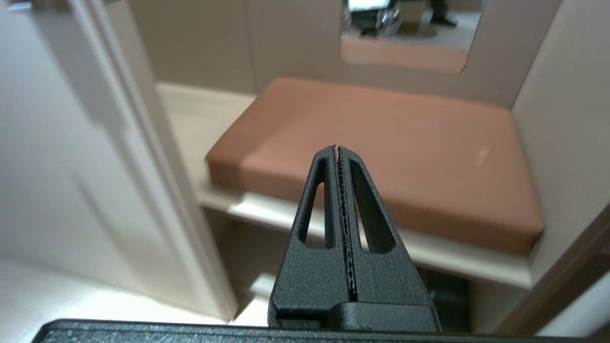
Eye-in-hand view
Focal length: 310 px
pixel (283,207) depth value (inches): 26.8
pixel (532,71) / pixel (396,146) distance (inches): 15.5
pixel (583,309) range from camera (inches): 17.3
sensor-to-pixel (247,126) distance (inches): 29.6
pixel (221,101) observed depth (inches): 40.7
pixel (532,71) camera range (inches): 28.9
